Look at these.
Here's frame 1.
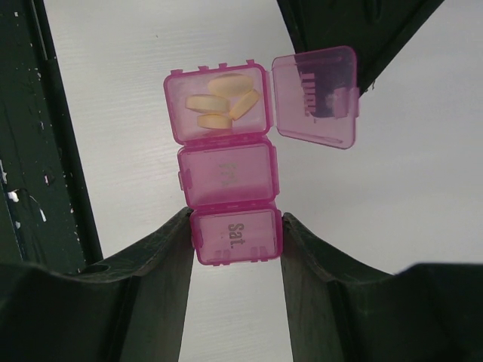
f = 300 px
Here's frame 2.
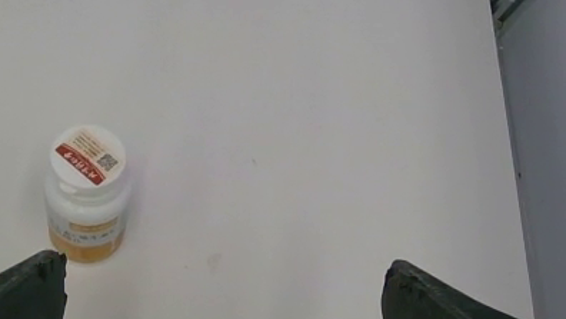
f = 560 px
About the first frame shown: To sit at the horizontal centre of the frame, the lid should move left.
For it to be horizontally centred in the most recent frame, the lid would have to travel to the right.
